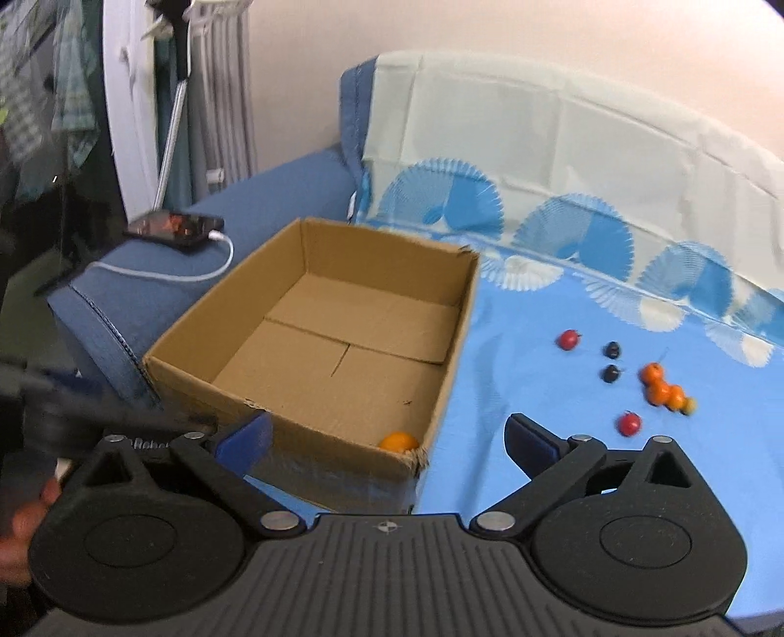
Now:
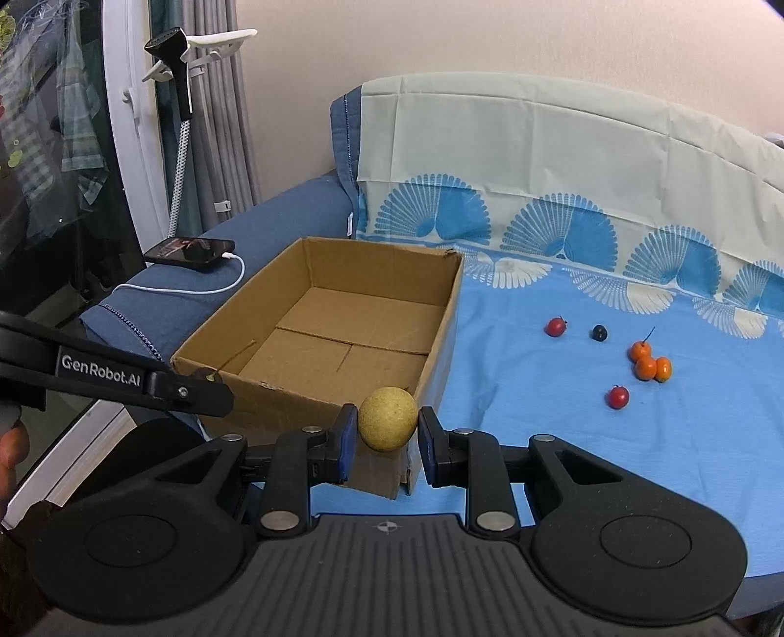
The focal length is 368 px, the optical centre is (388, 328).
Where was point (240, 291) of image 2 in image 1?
[225, 279]
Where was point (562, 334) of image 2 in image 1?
[575, 348]
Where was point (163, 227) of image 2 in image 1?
[152, 194]
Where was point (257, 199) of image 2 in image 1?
[252, 170]
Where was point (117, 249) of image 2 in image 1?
[104, 212]
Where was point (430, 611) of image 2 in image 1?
on the gripper
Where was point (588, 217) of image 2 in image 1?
[607, 223]
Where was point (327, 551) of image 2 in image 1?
on the gripper
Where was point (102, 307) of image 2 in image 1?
[72, 290]
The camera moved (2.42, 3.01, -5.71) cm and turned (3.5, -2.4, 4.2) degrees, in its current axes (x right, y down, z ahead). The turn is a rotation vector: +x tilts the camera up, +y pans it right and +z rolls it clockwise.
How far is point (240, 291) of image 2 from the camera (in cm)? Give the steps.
Same point in image 1: (225, 279)
Lens distortion: too large to triangulate
Estimated depth ~ 47.0 cm
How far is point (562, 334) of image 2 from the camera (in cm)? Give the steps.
Same point in image 1: (575, 348)
Lens distortion: too large to triangulate
Estimated depth ~ 56.3 cm
